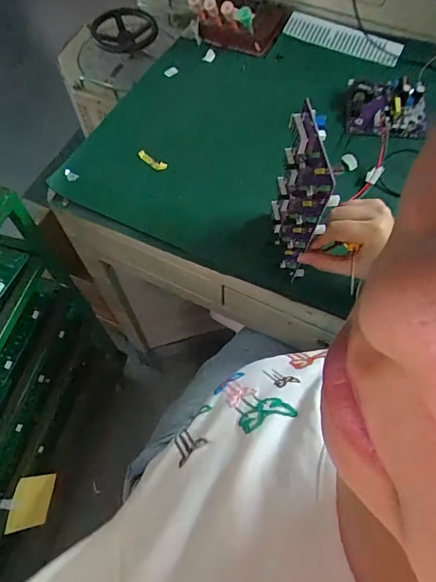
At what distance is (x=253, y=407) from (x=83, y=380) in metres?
0.796

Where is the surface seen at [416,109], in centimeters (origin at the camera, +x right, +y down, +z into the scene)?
(30.6, -28.0, 64.0)

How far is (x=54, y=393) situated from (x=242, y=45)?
77.9 cm

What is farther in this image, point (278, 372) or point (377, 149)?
point (377, 149)

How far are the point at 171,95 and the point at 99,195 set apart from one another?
24.5 centimetres

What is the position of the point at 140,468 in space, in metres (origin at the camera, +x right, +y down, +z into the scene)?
(-0.106, 0.243, 0.570)

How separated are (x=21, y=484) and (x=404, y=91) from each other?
950mm

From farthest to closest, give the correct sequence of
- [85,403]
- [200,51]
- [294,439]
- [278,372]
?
[85,403] > [200,51] > [278,372] > [294,439]

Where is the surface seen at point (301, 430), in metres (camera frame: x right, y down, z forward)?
(0.049, 0.083, 0.246)

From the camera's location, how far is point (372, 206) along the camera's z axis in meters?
0.431

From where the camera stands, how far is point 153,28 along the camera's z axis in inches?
35.25

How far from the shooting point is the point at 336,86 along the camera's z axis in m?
0.713

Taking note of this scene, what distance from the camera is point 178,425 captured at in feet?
1.905

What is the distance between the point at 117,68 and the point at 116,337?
0.681 m

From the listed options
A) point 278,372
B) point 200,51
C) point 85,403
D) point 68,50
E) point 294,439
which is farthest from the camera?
point 85,403

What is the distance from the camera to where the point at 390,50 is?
701mm

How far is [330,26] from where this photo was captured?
2.358 feet

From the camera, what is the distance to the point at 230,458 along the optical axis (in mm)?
248

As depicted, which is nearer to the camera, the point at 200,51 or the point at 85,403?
the point at 200,51

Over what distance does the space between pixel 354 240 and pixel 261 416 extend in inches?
9.10

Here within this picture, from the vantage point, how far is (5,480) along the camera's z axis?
2.610 ft

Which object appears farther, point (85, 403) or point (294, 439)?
point (85, 403)

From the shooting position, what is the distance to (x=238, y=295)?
0.583 meters
